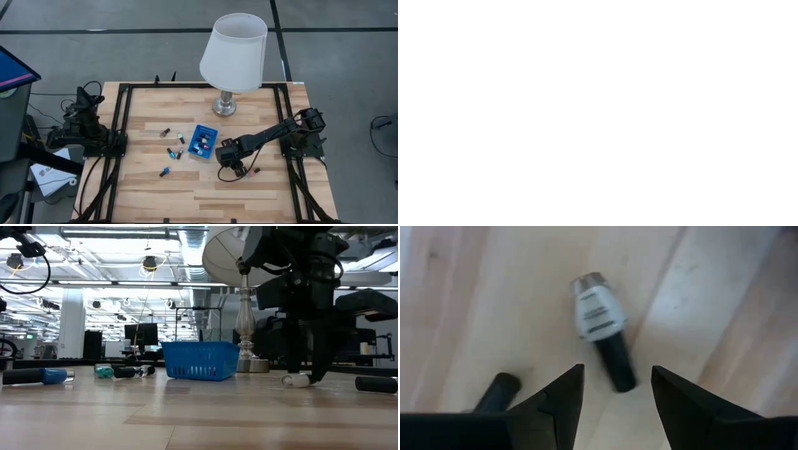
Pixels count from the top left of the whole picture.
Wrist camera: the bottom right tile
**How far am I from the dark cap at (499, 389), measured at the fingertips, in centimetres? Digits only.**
6.6

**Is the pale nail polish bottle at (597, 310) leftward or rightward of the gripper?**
left

